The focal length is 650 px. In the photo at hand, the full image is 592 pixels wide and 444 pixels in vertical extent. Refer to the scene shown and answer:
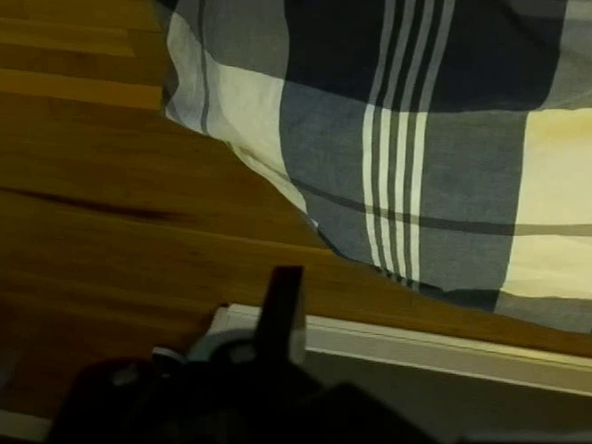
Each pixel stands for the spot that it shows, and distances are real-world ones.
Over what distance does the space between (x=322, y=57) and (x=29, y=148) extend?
147.2cm

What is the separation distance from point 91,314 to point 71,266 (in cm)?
27.5

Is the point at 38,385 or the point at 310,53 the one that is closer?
the point at 310,53

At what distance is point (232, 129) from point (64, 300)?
1993 mm

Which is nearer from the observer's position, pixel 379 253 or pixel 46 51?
pixel 379 253

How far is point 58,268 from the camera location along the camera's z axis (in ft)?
6.980

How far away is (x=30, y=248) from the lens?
2.074m

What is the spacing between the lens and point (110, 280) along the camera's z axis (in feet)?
6.892

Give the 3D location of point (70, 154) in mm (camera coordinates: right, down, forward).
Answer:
(-548, -167, 1663)

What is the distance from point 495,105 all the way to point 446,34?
48mm

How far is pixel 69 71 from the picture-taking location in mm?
1442

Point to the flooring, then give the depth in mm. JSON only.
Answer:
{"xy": [18, 141], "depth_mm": 1686}

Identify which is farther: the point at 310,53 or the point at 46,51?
the point at 46,51

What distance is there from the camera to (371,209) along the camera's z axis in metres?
0.442

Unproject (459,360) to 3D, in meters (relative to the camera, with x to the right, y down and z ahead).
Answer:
(0.451, 0.382, 1.771)

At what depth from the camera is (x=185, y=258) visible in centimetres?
188.9

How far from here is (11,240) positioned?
206.8 cm

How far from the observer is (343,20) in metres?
0.380
